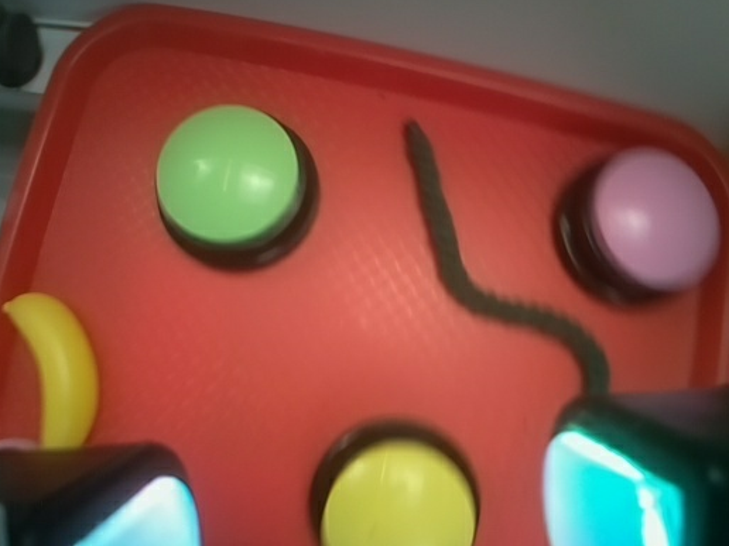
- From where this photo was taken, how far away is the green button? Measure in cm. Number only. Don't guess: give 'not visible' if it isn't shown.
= 23.3
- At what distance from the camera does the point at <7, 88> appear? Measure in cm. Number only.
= 27.9
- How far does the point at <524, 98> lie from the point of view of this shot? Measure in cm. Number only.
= 27.1
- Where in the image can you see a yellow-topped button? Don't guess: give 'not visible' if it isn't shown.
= <397, 521>
